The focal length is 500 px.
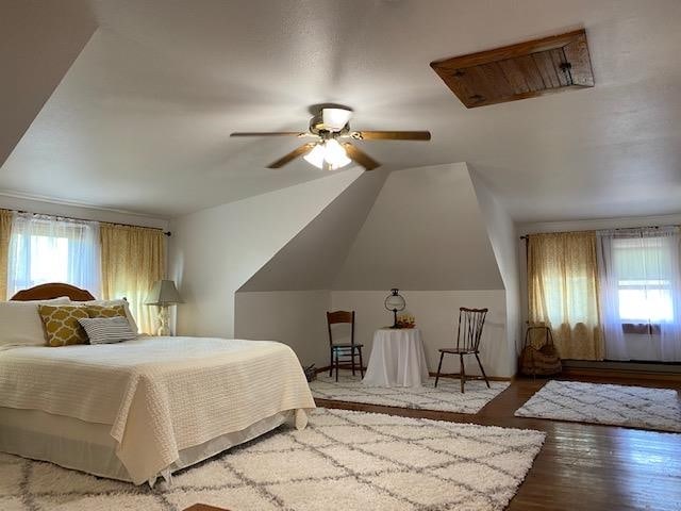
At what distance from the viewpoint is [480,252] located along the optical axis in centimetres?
585

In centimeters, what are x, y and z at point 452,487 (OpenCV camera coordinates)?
(63, 130, 281)

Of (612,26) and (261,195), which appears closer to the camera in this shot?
(612,26)

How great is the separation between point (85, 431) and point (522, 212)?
5.77 m

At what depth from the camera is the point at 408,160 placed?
15.9 feet

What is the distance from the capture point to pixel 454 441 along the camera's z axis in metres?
3.67

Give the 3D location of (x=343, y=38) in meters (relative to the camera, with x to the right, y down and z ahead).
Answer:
(0.01, -1.01, 2.34)

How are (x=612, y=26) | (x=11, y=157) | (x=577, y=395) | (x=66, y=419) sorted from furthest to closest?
(x=577, y=395) > (x=11, y=157) > (x=66, y=419) > (x=612, y=26)

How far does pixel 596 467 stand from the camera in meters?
3.12

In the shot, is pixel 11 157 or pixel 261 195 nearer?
pixel 11 157

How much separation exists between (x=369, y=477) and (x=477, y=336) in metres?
3.22

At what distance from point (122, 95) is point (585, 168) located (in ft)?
13.0

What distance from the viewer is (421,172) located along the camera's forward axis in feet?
17.2

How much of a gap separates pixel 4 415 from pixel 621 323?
23.4ft

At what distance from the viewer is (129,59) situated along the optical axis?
2.43m

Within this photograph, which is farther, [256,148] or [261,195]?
[261,195]

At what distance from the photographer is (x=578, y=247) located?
23.6 feet

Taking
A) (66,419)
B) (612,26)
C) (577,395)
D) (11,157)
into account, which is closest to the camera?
(612,26)

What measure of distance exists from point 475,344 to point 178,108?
4.27 meters

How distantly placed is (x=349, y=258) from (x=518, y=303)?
2668 mm

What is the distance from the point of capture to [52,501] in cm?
269

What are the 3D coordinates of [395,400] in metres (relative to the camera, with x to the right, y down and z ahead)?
(0.55, 1.46, 5.02)

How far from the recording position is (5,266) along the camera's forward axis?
4512mm
